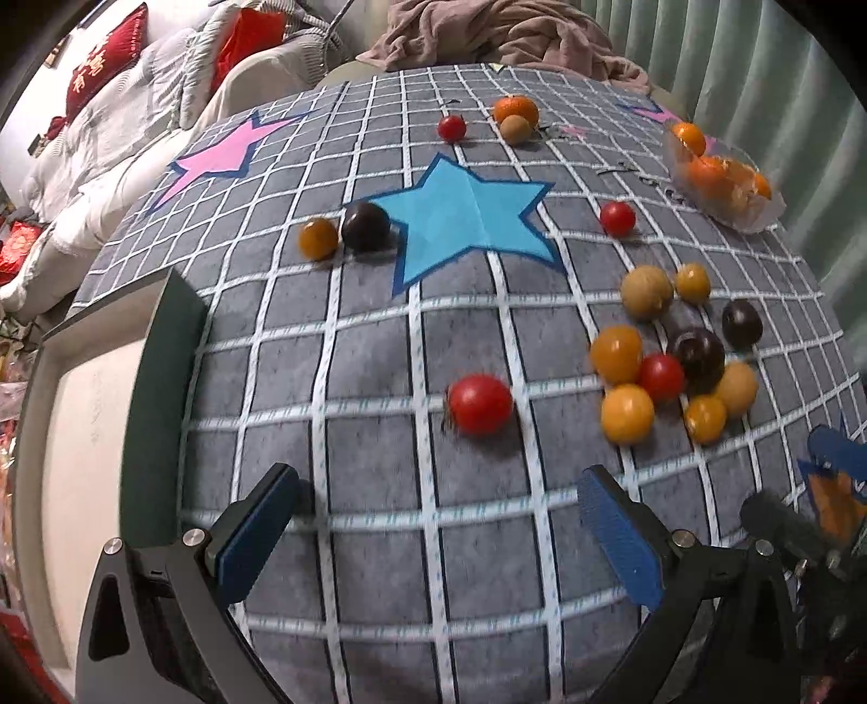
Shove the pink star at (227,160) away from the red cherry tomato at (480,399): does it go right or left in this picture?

left

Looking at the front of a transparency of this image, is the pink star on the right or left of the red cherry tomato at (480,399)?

left

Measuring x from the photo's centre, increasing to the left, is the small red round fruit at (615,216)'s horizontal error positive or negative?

negative

